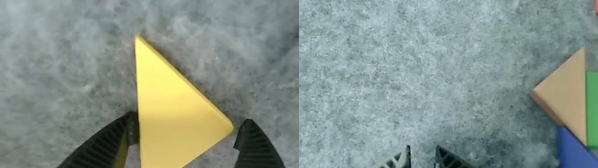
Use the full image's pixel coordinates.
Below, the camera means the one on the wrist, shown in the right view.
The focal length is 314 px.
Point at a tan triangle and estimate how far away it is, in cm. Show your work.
Pixel: (567, 93)
Endpoints: (532, 96), (585, 96)
Size in the image = 585 - 532 = 53 px
Physical size ≈ 2.4 cm
Depth = focal length * physical size / size in the image = 314 * 2.4 / 53 = 14.2 cm
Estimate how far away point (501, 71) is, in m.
0.160
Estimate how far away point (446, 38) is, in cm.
16.4
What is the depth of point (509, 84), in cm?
15.8
